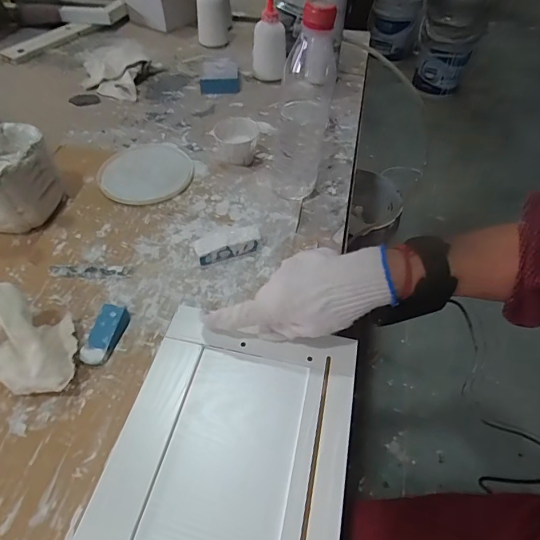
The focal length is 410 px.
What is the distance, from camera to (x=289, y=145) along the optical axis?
631 millimetres

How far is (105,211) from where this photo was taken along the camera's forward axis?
1.695 ft

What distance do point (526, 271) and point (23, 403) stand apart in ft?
1.405

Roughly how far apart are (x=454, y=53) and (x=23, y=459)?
2499mm

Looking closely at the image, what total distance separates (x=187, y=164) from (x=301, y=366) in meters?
0.343

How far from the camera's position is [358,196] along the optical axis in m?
1.363

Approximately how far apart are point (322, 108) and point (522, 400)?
1050 millimetres

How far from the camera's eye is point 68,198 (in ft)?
1.752

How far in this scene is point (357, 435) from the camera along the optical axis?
109.6 cm

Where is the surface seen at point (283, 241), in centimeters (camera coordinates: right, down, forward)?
(1.7, -3.4, 48.7)

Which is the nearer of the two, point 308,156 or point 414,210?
point 308,156

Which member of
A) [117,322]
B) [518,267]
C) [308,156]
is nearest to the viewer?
[518,267]

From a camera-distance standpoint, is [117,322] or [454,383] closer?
[117,322]

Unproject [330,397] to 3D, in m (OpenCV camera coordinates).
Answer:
(0.054, 0.113, 0.361)

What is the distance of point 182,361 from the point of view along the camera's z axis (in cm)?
37.4

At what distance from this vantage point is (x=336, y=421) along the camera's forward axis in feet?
1.170

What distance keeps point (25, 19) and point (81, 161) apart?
623 millimetres

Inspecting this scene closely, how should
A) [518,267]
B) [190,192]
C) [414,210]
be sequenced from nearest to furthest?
1. [518,267]
2. [190,192]
3. [414,210]

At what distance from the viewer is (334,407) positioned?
0.360 metres

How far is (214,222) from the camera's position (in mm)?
505

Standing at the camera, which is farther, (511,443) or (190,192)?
(511,443)

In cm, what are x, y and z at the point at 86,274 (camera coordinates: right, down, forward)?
(-20.2, 0.5, 45.0)

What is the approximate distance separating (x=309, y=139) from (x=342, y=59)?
0.919 feet
